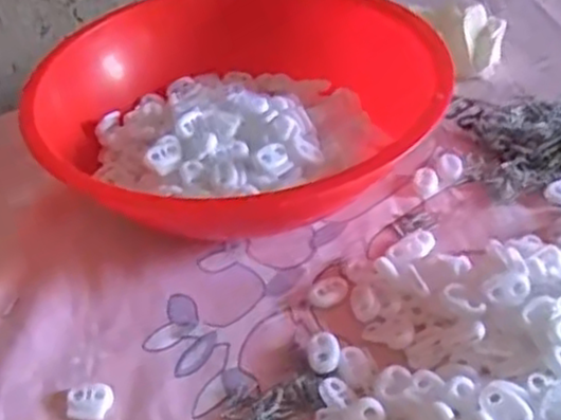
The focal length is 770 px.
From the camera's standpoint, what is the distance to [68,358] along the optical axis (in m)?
0.394

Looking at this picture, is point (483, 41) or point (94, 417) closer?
point (94, 417)

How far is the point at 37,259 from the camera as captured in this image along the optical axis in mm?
446

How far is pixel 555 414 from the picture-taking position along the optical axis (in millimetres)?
326

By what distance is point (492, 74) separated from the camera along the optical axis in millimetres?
570

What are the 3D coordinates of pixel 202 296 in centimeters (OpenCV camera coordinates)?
(-4.3, 4.8, 42.3)

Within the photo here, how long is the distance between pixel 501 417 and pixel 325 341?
0.296ft

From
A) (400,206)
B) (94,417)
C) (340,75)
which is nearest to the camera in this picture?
(94,417)

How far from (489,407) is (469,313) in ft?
0.188

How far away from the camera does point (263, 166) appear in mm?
406

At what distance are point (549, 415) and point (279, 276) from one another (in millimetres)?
159

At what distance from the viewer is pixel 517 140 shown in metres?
0.501

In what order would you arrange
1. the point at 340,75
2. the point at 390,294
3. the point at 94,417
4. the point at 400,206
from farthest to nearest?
the point at 340,75 → the point at 400,206 → the point at 390,294 → the point at 94,417

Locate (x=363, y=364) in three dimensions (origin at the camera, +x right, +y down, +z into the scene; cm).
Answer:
(4.0, 7.5, 37.9)

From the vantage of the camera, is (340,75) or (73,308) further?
(340,75)

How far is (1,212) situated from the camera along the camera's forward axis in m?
0.480

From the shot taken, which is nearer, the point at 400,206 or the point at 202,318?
the point at 202,318

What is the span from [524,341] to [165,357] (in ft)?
0.569

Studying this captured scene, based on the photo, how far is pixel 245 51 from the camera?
1.776 ft

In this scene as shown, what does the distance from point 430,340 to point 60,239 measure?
8.72 inches

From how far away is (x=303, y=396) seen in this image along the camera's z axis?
37.0 centimetres

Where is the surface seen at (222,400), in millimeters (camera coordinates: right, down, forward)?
(-28, 92, 374)
